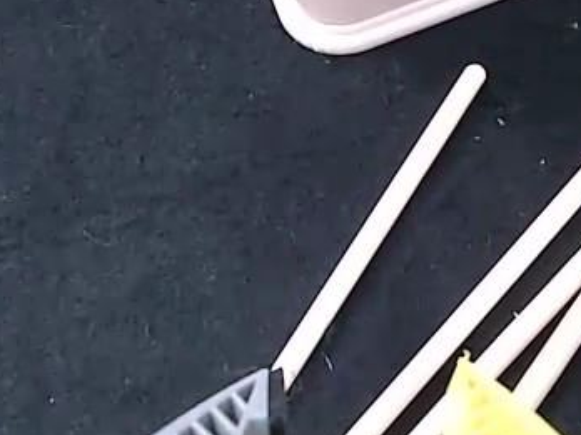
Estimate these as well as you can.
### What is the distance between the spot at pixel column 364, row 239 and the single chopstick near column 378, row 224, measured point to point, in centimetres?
0.5 cm

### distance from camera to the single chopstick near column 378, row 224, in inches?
6.9 in

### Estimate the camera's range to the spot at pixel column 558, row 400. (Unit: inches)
6.0 in

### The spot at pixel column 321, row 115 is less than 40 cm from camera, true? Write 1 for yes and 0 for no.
1

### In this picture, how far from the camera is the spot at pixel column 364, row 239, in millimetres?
175 mm

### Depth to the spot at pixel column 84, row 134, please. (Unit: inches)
8.0 in

